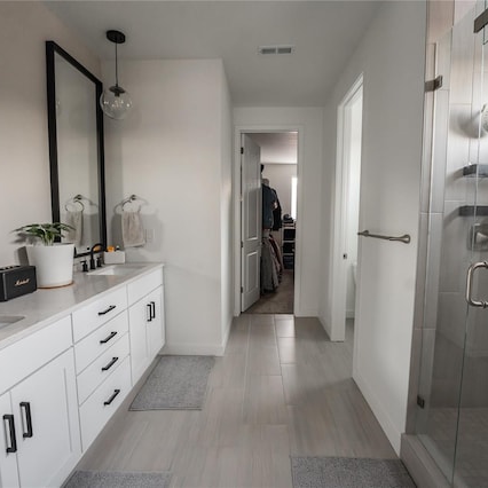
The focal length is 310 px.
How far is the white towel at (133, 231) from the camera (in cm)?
262.3
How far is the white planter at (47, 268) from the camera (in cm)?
173.5
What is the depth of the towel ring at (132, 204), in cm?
271.3
